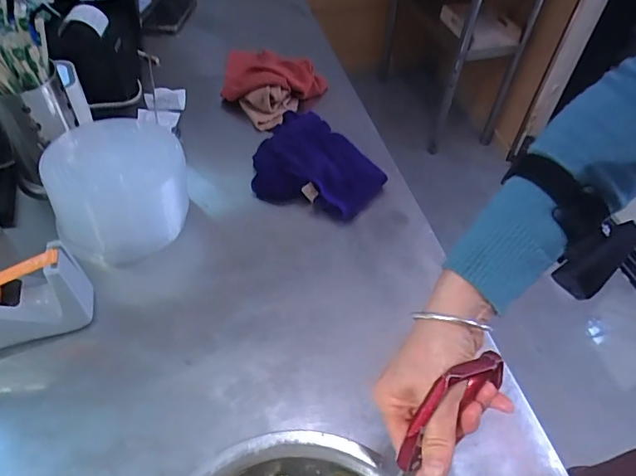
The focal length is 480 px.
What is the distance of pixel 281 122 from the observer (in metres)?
0.800

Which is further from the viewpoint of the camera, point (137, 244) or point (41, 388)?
point (137, 244)

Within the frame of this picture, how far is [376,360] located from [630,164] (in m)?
0.317

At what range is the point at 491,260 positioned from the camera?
1.203 feet

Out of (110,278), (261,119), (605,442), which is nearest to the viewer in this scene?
(110,278)

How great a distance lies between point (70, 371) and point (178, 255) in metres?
0.196

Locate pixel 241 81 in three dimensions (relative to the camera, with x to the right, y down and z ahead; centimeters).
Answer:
(-13.4, -27.3, 83.6)

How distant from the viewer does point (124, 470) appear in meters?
0.464

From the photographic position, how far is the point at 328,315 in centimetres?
57.3

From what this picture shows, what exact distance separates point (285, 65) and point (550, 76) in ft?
4.394

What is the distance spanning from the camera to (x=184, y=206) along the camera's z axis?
2.211 feet

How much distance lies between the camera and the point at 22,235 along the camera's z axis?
66.7cm

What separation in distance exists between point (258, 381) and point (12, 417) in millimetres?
251

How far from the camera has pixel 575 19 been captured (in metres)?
1.560

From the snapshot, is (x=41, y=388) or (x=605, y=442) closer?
(x=41, y=388)

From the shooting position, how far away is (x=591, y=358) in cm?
140.2

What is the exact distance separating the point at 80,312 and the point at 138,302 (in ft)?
0.245

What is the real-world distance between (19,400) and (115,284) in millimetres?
168

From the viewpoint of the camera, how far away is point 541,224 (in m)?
0.353

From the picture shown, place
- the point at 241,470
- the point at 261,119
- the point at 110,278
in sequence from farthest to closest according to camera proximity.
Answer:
the point at 261,119 > the point at 110,278 > the point at 241,470

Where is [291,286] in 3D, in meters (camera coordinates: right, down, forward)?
(-0.033, 0.061, 0.604)

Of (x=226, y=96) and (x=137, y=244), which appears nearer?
(x=137, y=244)

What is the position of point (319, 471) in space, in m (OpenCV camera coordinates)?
(0.001, 0.215, 0.441)
